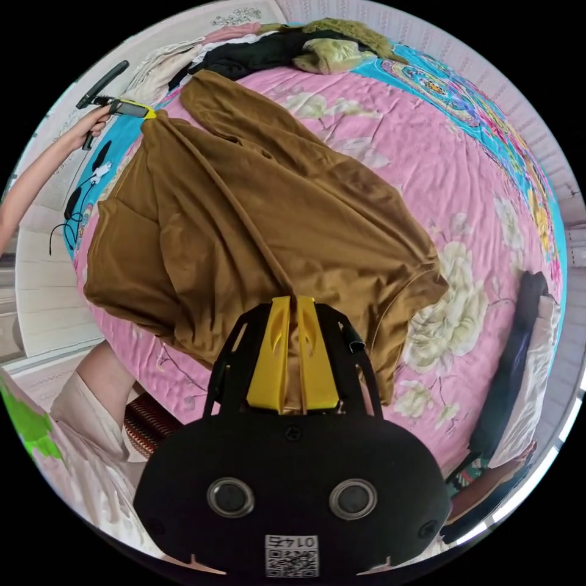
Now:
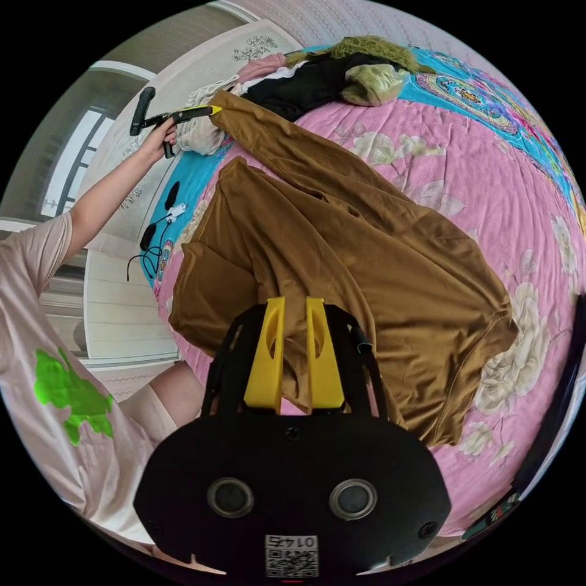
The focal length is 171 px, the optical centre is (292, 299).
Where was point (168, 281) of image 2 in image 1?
[84, 248]
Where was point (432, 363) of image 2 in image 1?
[348, 312]
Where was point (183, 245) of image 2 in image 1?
[99, 203]
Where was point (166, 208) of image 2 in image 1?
[93, 169]
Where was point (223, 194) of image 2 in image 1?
[145, 147]
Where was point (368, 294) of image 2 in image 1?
[275, 236]
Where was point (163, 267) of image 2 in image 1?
[81, 233]
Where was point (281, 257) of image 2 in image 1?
[186, 201]
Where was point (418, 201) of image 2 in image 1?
[339, 151]
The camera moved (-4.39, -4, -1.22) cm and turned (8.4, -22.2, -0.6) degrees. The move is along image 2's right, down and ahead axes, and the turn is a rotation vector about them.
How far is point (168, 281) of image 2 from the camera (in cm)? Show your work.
Same point in image 1: (84, 248)
Lens distortion: too large to triangulate
Depth by eye ≈ 49.4 cm
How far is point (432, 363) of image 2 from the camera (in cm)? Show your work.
Same point in image 1: (348, 312)
Lens distortion: too large to triangulate
Depth by eye ≈ 17.5 cm
